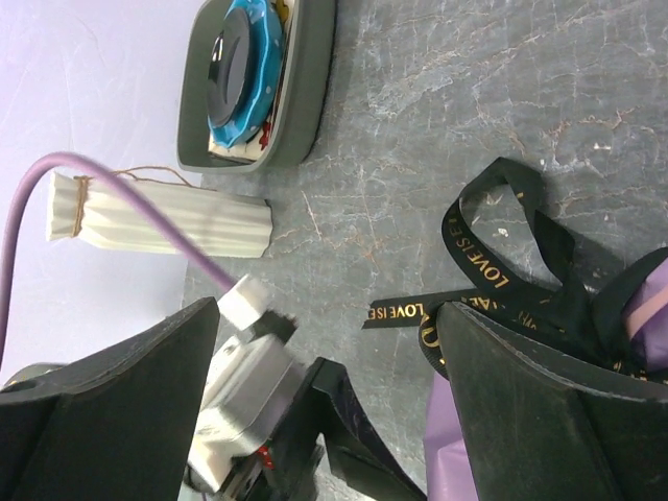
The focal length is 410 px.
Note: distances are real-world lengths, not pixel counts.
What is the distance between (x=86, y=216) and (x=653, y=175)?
460 millimetres

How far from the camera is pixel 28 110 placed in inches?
24.99

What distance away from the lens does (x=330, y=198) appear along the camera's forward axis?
1.430 feet

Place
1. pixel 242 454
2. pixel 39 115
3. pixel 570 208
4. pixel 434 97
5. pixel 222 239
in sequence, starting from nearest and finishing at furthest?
pixel 242 454 < pixel 570 208 < pixel 434 97 < pixel 222 239 < pixel 39 115

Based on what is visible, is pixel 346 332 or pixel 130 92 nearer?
pixel 346 332

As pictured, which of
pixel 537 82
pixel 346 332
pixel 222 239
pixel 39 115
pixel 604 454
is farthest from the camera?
pixel 39 115

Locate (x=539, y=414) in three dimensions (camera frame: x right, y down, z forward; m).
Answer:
(0.040, 0.031, 0.078)

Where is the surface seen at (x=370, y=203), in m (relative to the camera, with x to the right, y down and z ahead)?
(0.036, -0.046, 0.386)

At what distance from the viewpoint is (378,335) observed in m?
0.366

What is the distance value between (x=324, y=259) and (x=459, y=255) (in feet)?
0.563

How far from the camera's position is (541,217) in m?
0.255

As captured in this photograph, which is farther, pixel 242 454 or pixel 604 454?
pixel 242 454

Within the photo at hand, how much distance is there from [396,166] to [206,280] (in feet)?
1.488

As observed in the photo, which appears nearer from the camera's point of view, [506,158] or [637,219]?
[637,219]

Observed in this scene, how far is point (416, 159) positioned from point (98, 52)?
2.007ft

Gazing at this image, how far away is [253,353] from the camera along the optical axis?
6.46 inches

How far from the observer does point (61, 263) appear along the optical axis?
2.363 feet

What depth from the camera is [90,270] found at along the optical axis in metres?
0.751

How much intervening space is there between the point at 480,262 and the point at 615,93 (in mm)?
127

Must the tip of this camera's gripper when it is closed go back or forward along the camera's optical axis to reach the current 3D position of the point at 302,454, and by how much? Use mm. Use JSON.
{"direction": "forward", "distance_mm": 72}

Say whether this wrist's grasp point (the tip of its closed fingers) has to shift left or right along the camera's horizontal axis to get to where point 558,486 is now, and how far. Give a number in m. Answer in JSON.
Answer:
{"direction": "right", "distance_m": 0.043}

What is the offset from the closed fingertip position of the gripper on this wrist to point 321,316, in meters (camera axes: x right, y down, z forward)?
(-0.009, 0.048, 0.286)

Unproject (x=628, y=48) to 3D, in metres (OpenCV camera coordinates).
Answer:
(0.167, -0.114, 0.227)

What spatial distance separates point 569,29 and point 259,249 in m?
0.396

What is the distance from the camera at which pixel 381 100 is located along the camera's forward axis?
0.383 metres

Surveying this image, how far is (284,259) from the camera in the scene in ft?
1.646

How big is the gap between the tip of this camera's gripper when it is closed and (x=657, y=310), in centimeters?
16.4
